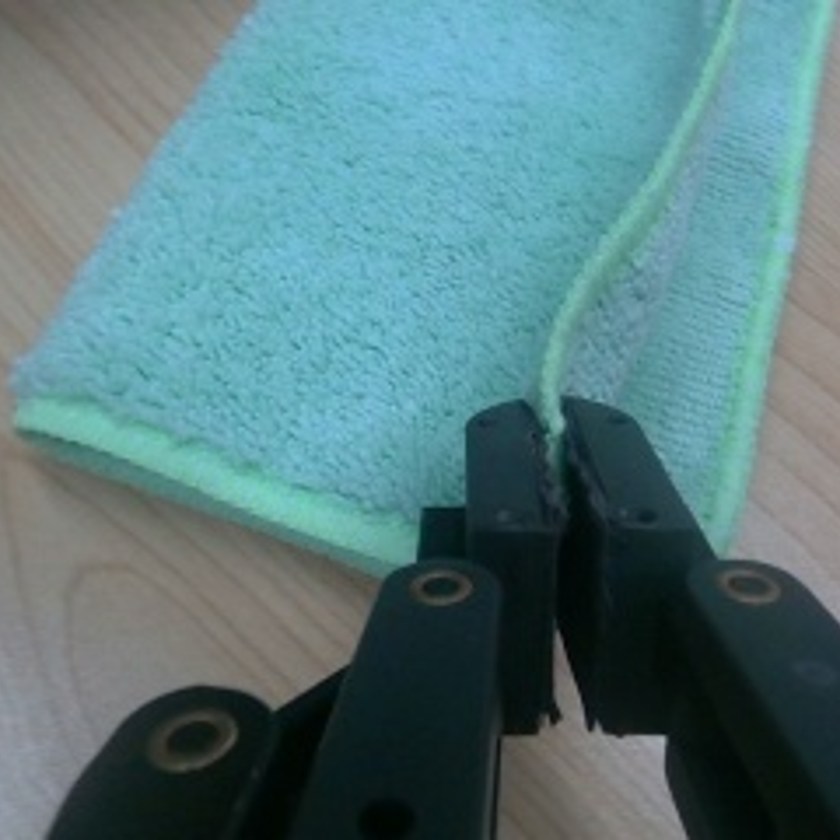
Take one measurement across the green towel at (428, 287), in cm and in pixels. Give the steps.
Actual size ≈ 13.8 cm
Opposite edges: (71, 287), (782, 287)
Size in pixels = 782 − 71 = 711 px
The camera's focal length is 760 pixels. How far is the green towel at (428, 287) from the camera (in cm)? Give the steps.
Distance = focal length × actual size ÷ size in pixels = 760 × 13.8 ÷ 711 = 14.8 cm
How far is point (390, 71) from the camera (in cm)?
17.0
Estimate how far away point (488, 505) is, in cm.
8.0
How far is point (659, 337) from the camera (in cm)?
13.9
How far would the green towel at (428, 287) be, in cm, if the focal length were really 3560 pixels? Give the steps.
Distance = focal length × actual size ÷ size in pixels = 3560 × 13.8 ÷ 711 = 69.1 cm
